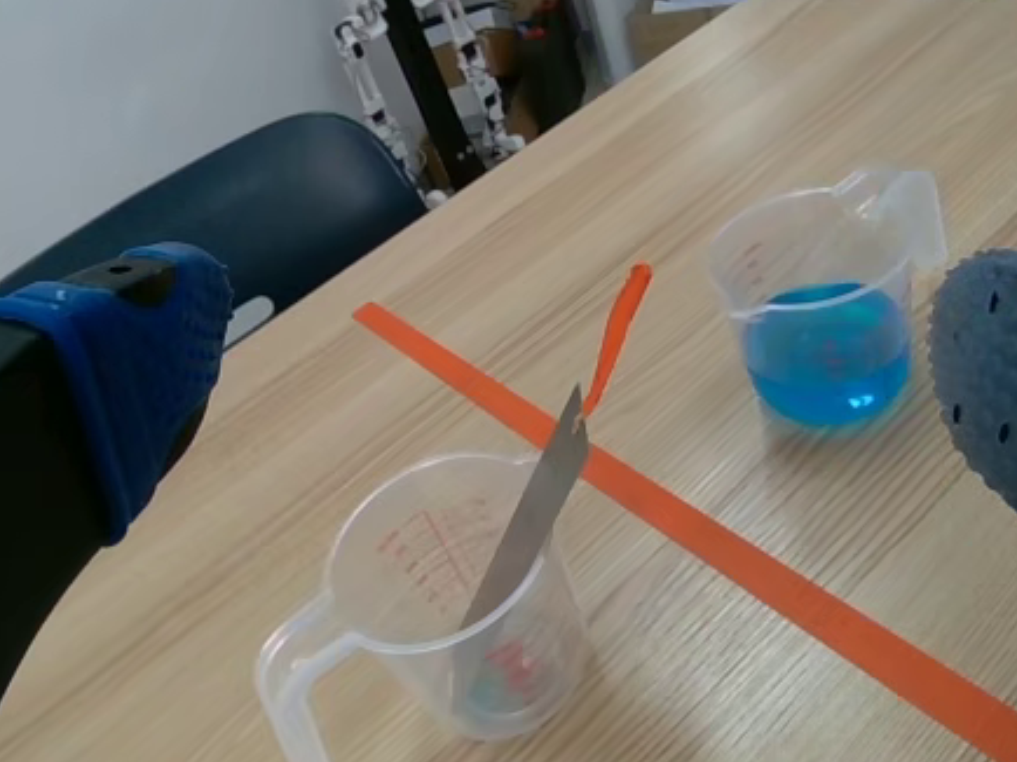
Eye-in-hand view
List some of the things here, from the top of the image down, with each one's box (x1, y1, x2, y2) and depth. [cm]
- clear plastic measuring cup: [710, 169, 947, 427], 48.0 cm
- blue liquid: [745, 284, 912, 427], 41.2 cm

